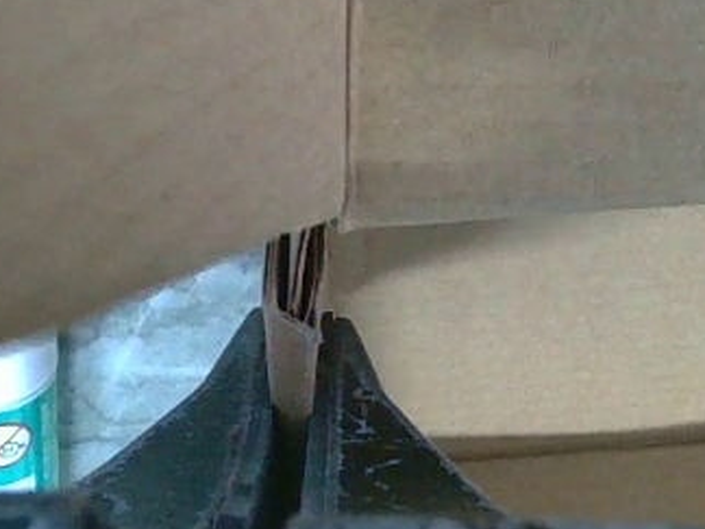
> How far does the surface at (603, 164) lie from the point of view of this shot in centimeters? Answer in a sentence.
It's about 10.0 cm away.
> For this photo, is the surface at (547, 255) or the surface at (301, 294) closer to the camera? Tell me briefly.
The surface at (301, 294), I think.
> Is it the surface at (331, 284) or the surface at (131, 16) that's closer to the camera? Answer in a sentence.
It's the surface at (131, 16).
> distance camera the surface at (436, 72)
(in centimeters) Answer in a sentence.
The surface at (436, 72) sits about 9.0 cm away.
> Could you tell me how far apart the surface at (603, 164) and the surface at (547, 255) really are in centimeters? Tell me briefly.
approx 6.0 cm
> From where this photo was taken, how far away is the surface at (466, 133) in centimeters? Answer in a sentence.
Its depth is about 9.4 cm.
